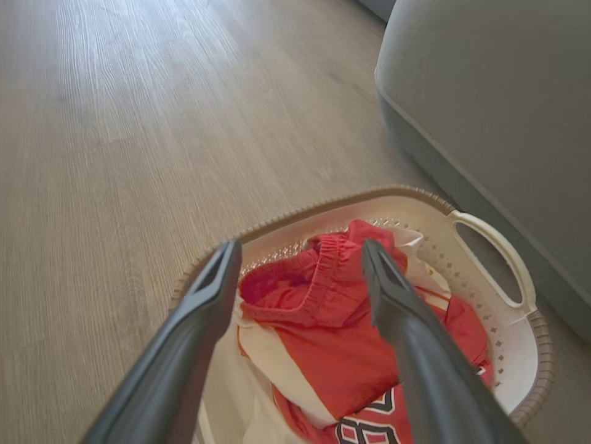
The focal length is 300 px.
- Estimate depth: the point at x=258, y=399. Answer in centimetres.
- The camera is 28.0 cm from the point at x=258, y=399.
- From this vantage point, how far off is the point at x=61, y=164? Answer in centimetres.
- Roughly 54.1 cm from the viewpoint.
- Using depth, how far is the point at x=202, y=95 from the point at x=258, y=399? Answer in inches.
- Somewhere around 23.6 in.
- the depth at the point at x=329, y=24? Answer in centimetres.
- That's 85.2 cm.
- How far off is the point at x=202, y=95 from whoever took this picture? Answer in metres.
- 0.654 m from the camera.
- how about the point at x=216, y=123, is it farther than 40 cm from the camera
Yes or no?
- Yes
